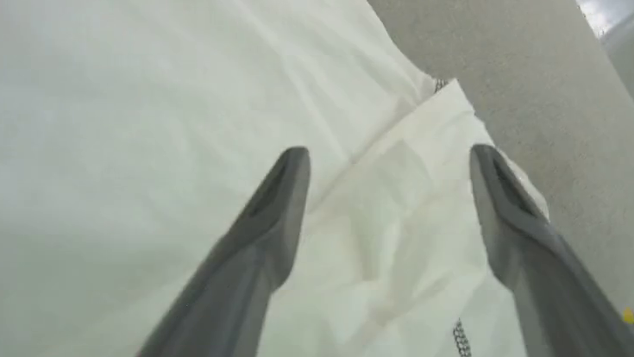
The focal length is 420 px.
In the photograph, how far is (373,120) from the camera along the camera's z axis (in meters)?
0.21

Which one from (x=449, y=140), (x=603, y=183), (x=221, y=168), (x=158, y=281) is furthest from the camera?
(x=603, y=183)

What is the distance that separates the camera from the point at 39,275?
0.14 metres

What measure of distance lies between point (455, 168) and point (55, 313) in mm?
179

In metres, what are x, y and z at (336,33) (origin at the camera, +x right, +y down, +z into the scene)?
(0.010, -0.079, 0.224)

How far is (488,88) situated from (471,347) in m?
0.17

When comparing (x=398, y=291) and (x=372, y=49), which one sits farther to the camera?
(x=372, y=49)

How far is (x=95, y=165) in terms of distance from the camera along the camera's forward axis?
0.15m

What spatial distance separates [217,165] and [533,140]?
0.726 feet

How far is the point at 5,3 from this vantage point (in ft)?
0.51

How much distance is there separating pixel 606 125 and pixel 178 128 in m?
0.37

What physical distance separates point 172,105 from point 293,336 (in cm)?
9.7

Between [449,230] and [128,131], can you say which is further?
[449,230]

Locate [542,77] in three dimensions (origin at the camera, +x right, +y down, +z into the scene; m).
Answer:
(0.185, -0.083, 0.324)

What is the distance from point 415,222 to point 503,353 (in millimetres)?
82

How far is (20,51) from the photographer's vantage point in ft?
0.49

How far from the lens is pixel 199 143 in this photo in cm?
16.9

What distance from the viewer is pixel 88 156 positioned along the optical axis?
150 millimetres

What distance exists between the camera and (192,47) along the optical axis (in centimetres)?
18.2

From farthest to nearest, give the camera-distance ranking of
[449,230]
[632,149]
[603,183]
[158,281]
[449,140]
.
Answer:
[632,149] > [603,183] > [449,140] > [449,230] > [158,281]

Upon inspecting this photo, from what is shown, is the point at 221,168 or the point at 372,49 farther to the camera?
the point at 372,49

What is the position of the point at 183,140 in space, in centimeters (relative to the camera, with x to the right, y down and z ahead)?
(-5.0, -1.5, 16.6)

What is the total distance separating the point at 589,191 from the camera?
30.1 cm
